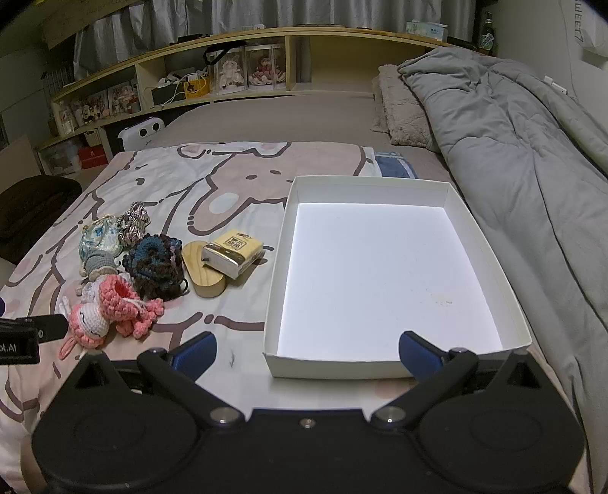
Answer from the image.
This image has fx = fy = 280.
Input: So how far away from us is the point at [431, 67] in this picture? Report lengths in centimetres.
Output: Roughly 59.4 cm from the viewpoint.
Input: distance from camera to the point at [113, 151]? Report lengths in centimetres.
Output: The camera is 115.3 cm from the point at [113, 151].
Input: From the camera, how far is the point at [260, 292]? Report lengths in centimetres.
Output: Its depth is about 33.4 cm.
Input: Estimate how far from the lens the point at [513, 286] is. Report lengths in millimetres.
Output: Around 343 mm.
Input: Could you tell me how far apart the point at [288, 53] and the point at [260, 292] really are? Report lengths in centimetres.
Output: About 98.6 cm, straight-line.
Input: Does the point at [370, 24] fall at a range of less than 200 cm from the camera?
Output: Yep
